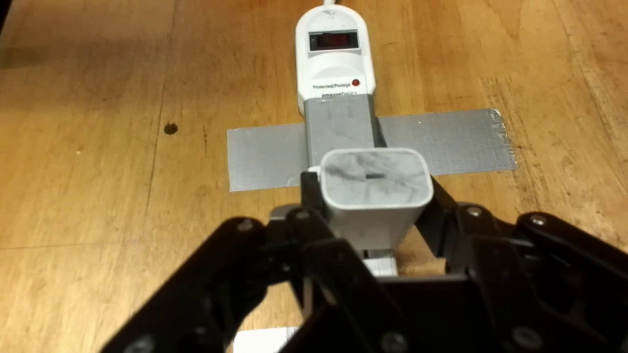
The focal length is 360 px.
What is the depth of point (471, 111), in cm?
25.1
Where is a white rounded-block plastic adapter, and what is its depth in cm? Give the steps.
Position in the image: (376, 180)
Edge pixels: (324, 200), (432, 196)
Apparent span = √((432 - 324)² + (200 - 196)²) = 108 px
True span ≈ 4.2 cm
Distance = focal length × true span / apparent span = 360 × 4.2 / 108 = 14.0 cm
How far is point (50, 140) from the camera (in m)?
0.254
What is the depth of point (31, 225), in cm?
23.0
